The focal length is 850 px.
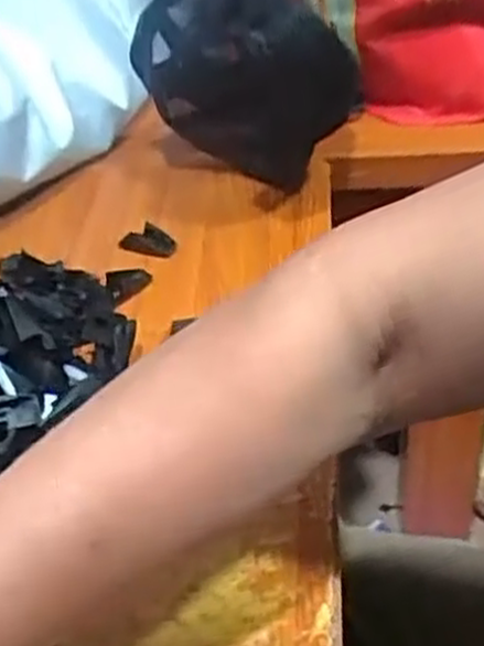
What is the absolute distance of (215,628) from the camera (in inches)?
14.81

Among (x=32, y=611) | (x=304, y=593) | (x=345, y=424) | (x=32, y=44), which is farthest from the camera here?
(x=32, y=44)

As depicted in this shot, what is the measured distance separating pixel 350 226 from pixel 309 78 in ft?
0.947

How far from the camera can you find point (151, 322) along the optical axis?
0.549 m

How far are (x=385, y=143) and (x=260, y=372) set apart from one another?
457 millimetres

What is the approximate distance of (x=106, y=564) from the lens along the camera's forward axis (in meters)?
0.285

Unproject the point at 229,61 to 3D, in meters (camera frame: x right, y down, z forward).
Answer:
(-0.008, -0.163, 0.537)

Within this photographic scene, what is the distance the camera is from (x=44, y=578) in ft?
0.921

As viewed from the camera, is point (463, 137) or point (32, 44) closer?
point (463, 137)

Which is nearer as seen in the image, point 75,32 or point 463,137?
point 463,137

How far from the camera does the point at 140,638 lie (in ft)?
1.223

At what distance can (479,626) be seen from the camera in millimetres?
508

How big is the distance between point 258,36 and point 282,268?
257mm

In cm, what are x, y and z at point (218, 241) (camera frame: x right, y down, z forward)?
(-1.7, -5.8, 61.6)

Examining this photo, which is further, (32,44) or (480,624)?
(32,44)

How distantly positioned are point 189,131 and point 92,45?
286 millimetres

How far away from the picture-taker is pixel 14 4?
0.821 m

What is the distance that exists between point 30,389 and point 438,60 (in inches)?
16.96

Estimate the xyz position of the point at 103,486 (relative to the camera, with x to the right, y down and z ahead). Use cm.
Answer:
(-4.7, 5.5, 28.6)

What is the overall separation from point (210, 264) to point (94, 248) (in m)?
0.101

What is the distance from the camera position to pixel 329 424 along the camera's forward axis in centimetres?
30.8

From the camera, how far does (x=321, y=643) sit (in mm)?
364

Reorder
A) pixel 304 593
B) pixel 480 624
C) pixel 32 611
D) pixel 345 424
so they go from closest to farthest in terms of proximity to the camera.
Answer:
pixel 32 611
pixel 345 424
pixel 304 593
pixel 480 624
